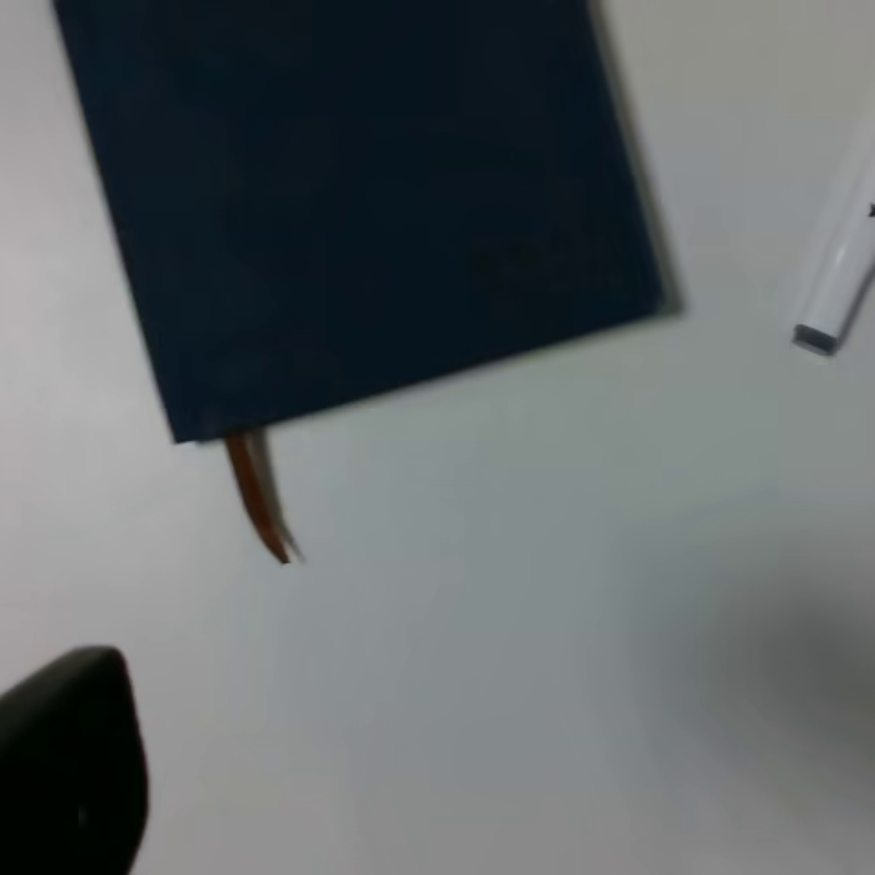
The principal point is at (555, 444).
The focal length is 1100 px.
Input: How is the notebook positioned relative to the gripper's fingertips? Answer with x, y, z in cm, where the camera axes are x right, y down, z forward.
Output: (-6.3, -10.5, 20.9)
